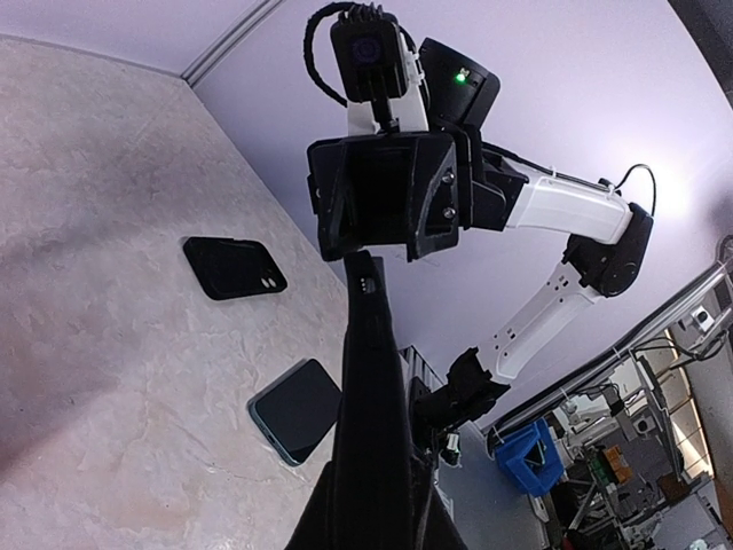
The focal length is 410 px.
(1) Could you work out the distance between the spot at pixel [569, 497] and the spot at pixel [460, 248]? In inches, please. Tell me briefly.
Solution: The 3D distance between the spot at pixel [569, 497] and the spot at pixel [460, 248] comes to 155.1in.
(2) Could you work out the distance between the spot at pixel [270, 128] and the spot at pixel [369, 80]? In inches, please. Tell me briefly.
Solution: The 3D distance between the spot at pixel [270, 128] and the spot at pixel [369, 80] comes to 24.2in.
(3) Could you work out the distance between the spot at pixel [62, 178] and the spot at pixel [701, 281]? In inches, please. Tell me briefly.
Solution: The 3D distance between the spot at pixel [62, 178] and the spot at pixel [701, 281] comes to 42.9in.
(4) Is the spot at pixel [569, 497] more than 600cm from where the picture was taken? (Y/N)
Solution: N
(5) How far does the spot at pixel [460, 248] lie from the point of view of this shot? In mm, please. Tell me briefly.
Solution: From where the picture was taken, the spot at pixel [460, 248] is about 761mm away.
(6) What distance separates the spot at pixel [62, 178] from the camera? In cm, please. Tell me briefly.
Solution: Relative to the camera, the spot at pixel [62, 178] sits at a depth of 28.4cm.
